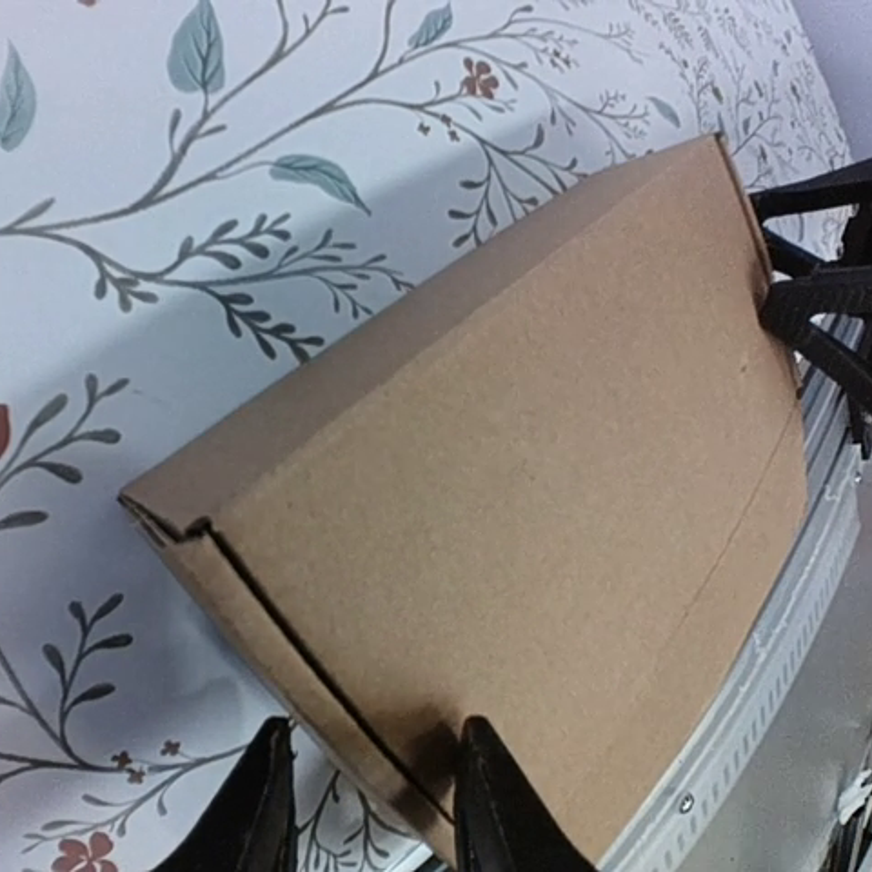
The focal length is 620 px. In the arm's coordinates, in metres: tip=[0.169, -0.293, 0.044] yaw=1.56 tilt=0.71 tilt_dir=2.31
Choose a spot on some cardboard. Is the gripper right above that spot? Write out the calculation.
Cardboard: pixel (515, 509)
Spot straight below the gripper: (376, 747)
Gap right in the picture ≈ 0.023 m
Gap up in the picture ≈ 0.039 m
Picture right, in the arm's axes = (cos(yaw), sin(yaw)) = (cos(1.56), sin(1.56)) = (0.011, 1.000)
Picture up, in the arm's axes = (-sin(yaw), cos(yaw)) = (-1.000, 0.011)
Move = gap right × picture right + gap up × picture up = 0.023 × (0.011, 1.000) + 0.039 × (-1.000, 0.011) = (-0.039, 0.023) m
Target = tip + move = (0.169, -0.293) + (-0.039, 0.023) = (0.130, -0.270) m
Length of the move = √((-0.039)² + 0.023²) = 0.045 m
Lined up (within 0.02 m)? 0.045 ≥ 0.02, so no
